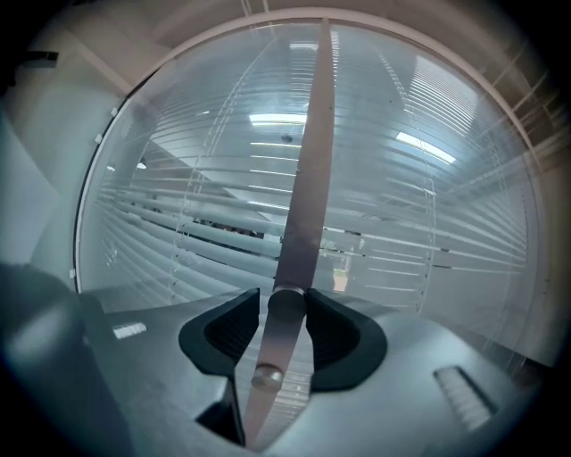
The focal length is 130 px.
Are the camera and the spot at pixel column 281, row 299 separated by more than 0.24 meters?
=> no
Are the camera and the spot at pixel column 179, row 290 separated by more than 0.3 meters?
=> no
Are the camera and the spot at pixel column 286, row 327 separated by more than 0.048 meters?
=> yes
